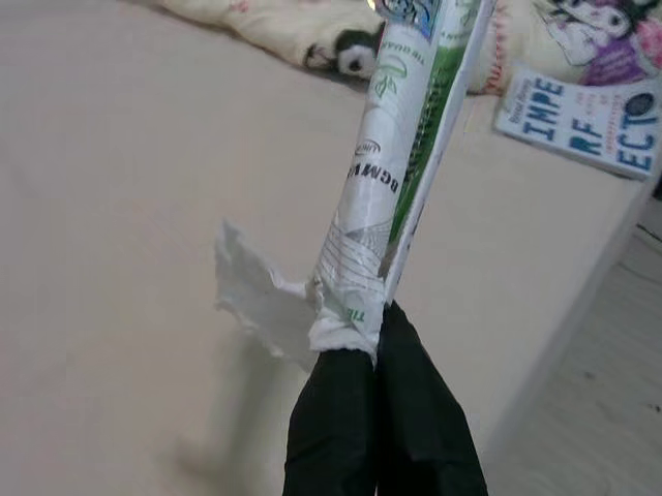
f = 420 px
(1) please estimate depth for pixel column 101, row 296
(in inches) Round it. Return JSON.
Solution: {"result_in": 12}
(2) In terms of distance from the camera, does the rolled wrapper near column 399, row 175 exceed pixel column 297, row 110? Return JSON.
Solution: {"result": false}
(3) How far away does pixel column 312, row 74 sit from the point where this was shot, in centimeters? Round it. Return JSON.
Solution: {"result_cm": 60}
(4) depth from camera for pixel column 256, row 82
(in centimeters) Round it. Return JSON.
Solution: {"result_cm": 56}
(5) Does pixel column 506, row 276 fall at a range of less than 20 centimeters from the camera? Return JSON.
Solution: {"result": false}
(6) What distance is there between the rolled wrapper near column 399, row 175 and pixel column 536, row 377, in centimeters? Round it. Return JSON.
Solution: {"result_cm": 28}
